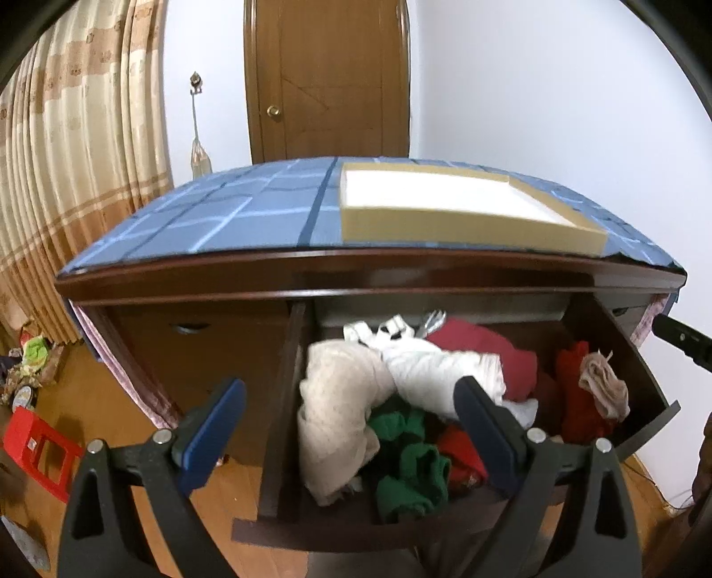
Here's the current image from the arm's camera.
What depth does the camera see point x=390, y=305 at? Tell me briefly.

Point x=390, y=305 is at a depth of 33.4 cm.

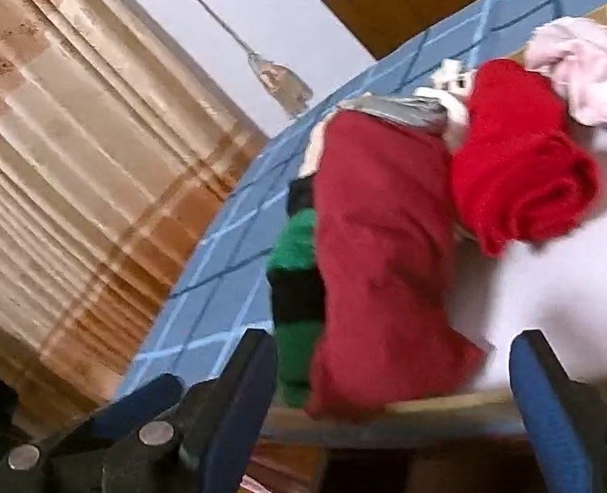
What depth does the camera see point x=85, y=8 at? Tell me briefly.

Point x=85, y=8 is at a depth of 119.8 cm.

